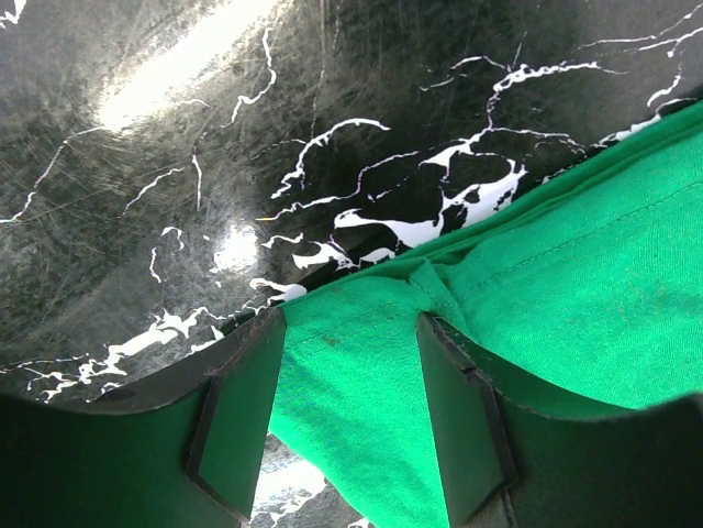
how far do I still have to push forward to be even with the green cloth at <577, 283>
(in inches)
0.3in.
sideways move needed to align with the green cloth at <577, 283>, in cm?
My estimate is 7.7cm right.
